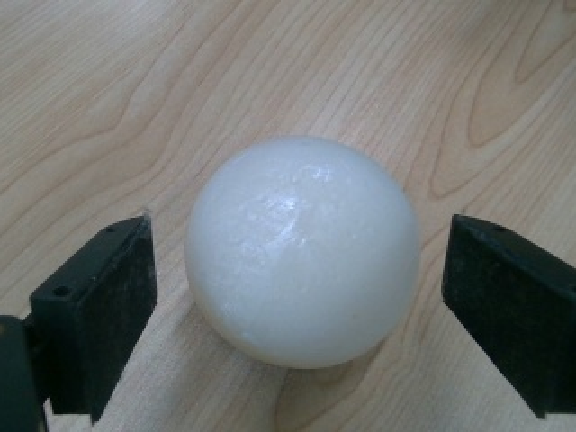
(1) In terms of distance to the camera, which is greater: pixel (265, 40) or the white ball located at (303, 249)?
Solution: pixel (265, 40)
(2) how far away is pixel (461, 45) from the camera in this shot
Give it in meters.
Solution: 0.172 meters
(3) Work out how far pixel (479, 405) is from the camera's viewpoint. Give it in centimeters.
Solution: 12.3 centimeters
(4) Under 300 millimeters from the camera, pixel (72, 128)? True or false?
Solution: true
